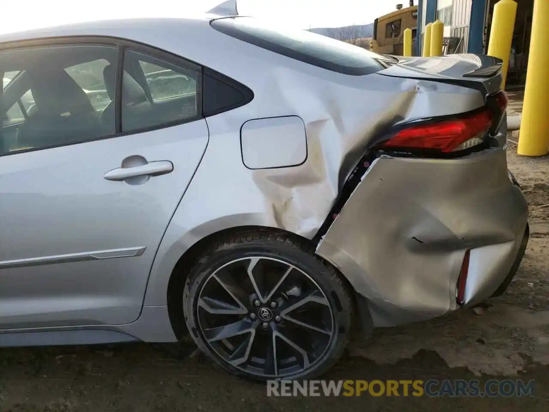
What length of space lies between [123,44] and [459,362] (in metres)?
2.08

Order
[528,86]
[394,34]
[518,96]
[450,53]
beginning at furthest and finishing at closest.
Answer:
[394,34] > [450,53] > [518,96] > [528,86]

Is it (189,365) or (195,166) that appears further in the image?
(189,365)

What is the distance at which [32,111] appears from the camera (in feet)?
6.74

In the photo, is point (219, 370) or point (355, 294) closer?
point (355, 294)

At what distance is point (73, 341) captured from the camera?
6.90 feet

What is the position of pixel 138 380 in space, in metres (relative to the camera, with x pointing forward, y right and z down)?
(2.22, -0.66, 0.85)

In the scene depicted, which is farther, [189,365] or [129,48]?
[189,365]

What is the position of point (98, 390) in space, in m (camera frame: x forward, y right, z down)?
(2.18, -0.84, 0.88)

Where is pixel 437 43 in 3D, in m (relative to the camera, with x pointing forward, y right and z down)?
(10.82, 3.85, -3.84)

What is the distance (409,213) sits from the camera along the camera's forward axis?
67.9 inches

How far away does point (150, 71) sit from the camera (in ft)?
6.23

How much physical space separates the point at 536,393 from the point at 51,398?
7.17 ft

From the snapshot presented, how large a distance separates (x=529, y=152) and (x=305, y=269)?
4.22m

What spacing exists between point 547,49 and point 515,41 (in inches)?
412

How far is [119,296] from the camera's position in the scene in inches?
78.8

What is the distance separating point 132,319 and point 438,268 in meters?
1.33

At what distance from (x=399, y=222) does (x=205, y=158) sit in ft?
2.57

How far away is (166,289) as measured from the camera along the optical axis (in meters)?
1.95

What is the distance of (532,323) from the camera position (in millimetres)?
2373

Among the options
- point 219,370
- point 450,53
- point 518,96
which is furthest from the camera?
point 450,53

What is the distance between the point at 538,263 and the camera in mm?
2926

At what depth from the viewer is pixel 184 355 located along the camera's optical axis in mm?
2365
